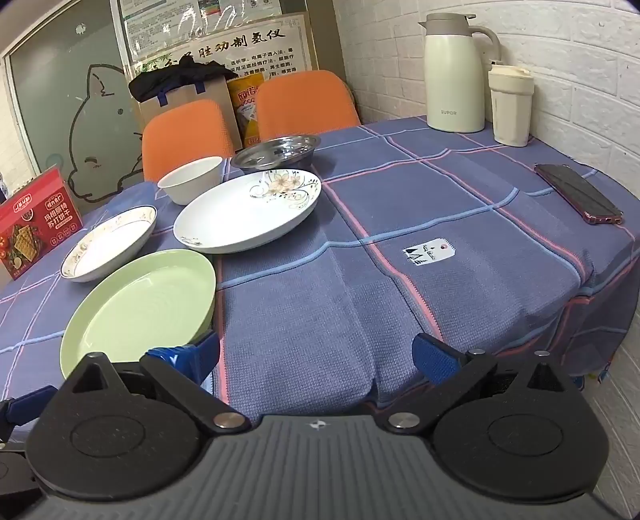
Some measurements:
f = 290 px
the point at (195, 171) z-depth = 48.5 cm
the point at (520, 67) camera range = 39.1 cm
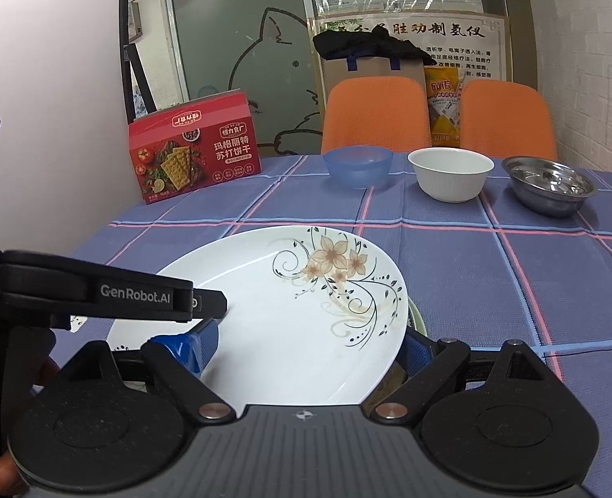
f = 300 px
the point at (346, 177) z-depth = 40.1 cm
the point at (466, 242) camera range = 27.2 cm
